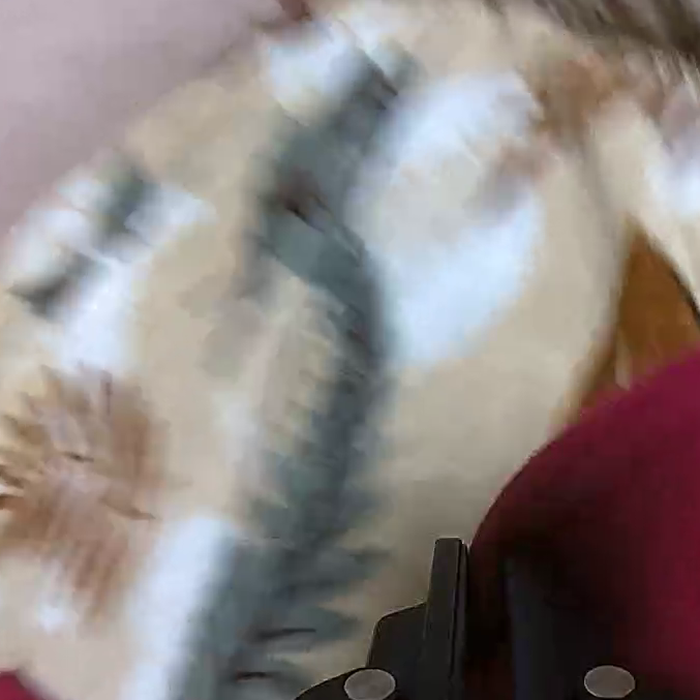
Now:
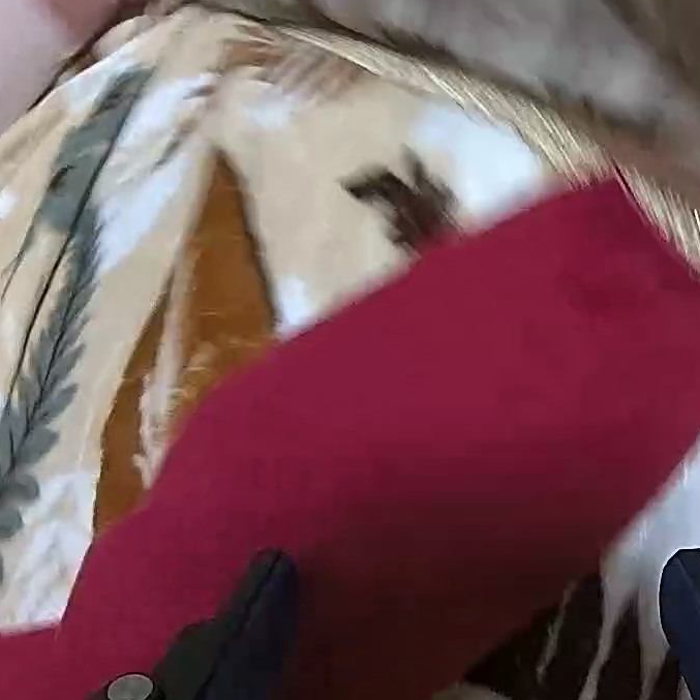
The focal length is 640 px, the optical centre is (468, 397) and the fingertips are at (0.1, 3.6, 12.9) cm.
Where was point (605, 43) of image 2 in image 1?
out of view
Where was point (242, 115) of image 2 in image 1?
[658, 187]
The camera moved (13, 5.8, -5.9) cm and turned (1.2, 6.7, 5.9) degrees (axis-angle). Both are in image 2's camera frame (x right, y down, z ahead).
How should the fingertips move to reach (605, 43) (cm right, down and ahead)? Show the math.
Same point in image 1: out of view, so can't triangulate
Depth ≈ 17.7 cm
Right of the camera ≈ 4.3 cm
Down from the camera ≈ -11.2 cm
Offset = (right, down, depth) - fingertips = (4.3, -11.2, 17.7) - (0.1, 3.6, 12.9) = (4.2, -14.8, 4.8) cm
Would the fingertips close on that exact spot? no
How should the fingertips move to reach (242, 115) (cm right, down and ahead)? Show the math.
Same point in image 1: (658, 187)
Lens distortion: too large to triangulate
Depth ≈ 25.7 cm
Right of the camera ≈ -10.2 cm
Down from the camera ≈ -12.8 cm
Offset = (right, down, depth) - fingertips = (-10.2, -12.8, 25.7) - (0.1, 3.6, 12.9) = (-10.3, -16.4, 12.8) cm
Would the fingertips close on that exact spot? no
